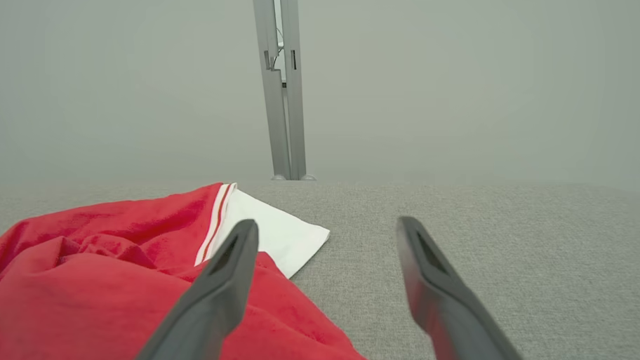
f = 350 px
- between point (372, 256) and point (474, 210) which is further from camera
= point (474, 210)
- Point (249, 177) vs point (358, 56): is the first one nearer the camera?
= nope
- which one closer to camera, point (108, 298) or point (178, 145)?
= point (108, 298)
